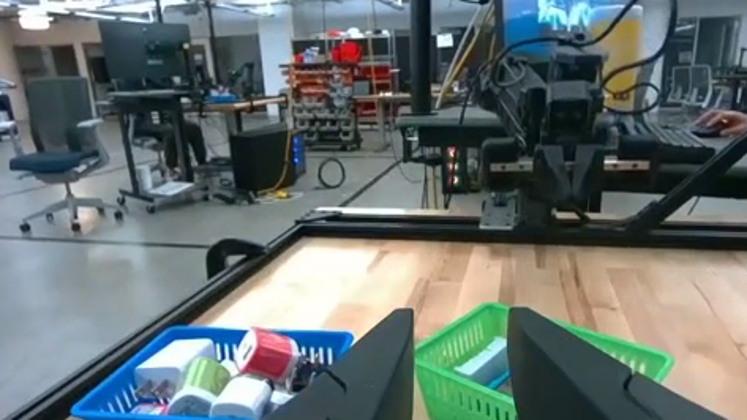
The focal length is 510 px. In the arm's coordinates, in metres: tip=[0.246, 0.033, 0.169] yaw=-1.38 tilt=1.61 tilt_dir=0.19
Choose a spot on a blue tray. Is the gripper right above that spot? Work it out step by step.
Blue tray: at (109, 400)
Spot straight below the gripper: below the picture
Error right in the picture ≈ -0.219 m
Error up in the picture ≈ 0.185 m
Picture right, in the arm's axes = (cos(yaw), sin(yaw)) = (cos(-1.38), sin(-1.38)) = (0.190, -0.982)
Picture up, in the arm's axes = (-sin(yaw), cos(yaw)) = (0.982, 0.190)
Move = error right × picture right + error up × picture up = -0.219 × (0.190, -0.982) + 0.185 × (0.982, 0.190) = (0.140, 0.250) m
Goal = tip + move = (0.246, 0.033) + (0.140, 0.250) = (0.386, 0.283) m
Distance to move = √(0.140² + 0.250²) = 0.287 m
Lined up (within 0.02 m)? 0.287 ≥ 0.02, so no
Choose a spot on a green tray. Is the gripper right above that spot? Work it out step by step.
Green tray: at (471, 408)
Spot straight below the gripper: below the picture
Error right in the picture ≈ 0.017 m
Error up in the picture ≈ 0.182 m
Picture right, in the arm's axes = (cos(yaw), sin(yaw)) = (cos(-1.38), sin(-1.38)) = (0.190, -0.982)
Picture up, in the arm's axes = (-sin(yaw), cos(yaw)) = (0.982, 0.190)
Move = error right × picture right + error up × picture up = 0.017 × (0.190, -0.982) + 0.182 × (0.982, 0.190) = (0.182, 0.018) m
Goal = tip + move = (0.246, 0.033) + (0.182, 0.018) = (0.428, 0.051) m
Distance to move = √(0.182² + 0.018²) = 0.183 m
Lined up (within 0.02 m)? 0.183 ≥ 0.02, so no
